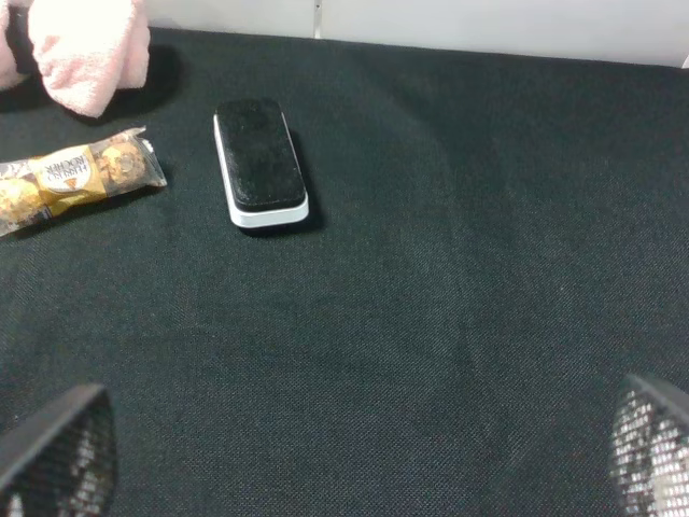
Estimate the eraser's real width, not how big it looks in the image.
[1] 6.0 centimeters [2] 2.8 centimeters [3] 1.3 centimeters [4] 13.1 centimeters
1
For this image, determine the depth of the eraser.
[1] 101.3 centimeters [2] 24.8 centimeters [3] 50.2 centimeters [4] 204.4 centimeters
3
